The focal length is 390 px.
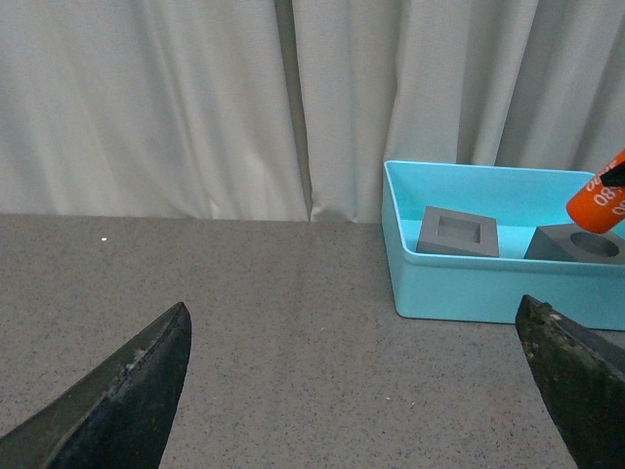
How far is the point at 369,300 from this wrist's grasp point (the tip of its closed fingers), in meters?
0.399

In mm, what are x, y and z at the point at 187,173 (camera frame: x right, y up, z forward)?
(-195, 106, 615)

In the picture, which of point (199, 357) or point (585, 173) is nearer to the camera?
point (199, 357)

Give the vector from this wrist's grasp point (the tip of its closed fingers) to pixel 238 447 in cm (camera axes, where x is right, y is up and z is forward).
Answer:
(-7.3, -16.1, 23.2)

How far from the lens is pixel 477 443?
0.341 m

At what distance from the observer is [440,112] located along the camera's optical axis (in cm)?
54.3

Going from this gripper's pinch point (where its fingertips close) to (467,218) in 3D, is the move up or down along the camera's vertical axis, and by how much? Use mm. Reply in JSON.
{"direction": "up", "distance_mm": 47}

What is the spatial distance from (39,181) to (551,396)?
2.401 ft

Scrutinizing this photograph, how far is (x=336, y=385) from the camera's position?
0.388 meters

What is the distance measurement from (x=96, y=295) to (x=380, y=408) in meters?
0.367

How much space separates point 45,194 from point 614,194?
2.551 feet

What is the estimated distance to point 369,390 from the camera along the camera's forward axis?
0.384 metres

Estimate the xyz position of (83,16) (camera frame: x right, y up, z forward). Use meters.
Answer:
(-0.281, 0.276, 0.476)

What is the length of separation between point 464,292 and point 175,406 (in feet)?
1.297

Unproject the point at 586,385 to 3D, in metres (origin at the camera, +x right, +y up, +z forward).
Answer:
(0.055, -0.029, 0.078)

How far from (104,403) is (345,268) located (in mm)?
488

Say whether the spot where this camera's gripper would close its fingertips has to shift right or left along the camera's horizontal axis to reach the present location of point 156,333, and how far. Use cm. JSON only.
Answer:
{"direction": "left", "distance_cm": 4.3}

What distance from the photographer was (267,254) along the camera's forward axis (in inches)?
22.38

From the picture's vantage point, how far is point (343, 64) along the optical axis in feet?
1.633

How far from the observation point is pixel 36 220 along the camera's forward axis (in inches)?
24.75

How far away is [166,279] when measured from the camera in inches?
20.27

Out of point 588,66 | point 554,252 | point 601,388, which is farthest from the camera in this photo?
point 588,66

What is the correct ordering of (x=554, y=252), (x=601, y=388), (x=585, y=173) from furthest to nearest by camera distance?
(x=585, y=173) → (x=554, y=252) → (x=601, y=388)

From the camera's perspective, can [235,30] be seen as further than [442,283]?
Yes

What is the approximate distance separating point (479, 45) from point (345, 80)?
0.602ft

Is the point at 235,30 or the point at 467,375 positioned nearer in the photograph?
the point at 467,375

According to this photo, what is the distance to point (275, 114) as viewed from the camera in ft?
1.777
